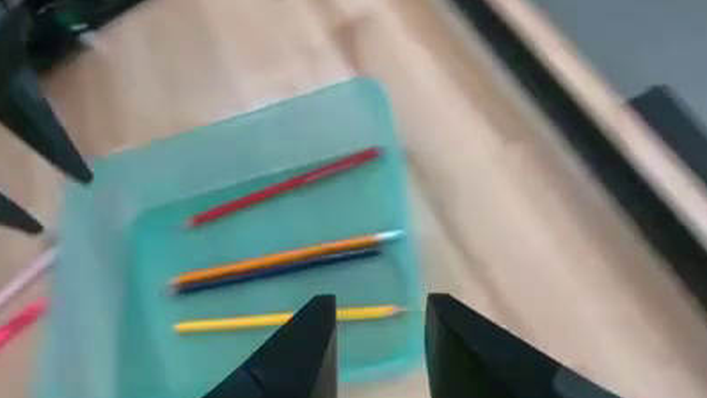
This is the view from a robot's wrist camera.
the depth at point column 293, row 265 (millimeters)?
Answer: 414 mm
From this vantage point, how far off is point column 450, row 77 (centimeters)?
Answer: 44.4 cm
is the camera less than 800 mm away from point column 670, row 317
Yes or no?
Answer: yes
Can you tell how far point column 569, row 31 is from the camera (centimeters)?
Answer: 146.5 cm
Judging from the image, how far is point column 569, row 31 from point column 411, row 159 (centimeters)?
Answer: 121.7 cm
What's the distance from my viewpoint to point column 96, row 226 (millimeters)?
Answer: 452 mm
